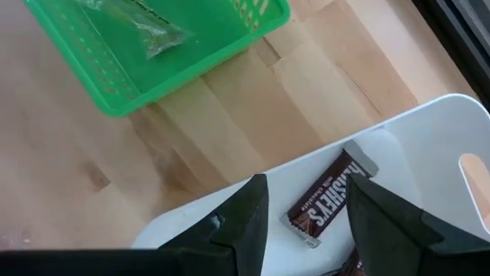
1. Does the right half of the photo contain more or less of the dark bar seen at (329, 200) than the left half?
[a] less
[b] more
[b]
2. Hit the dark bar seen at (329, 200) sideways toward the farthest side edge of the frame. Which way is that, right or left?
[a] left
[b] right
[a]
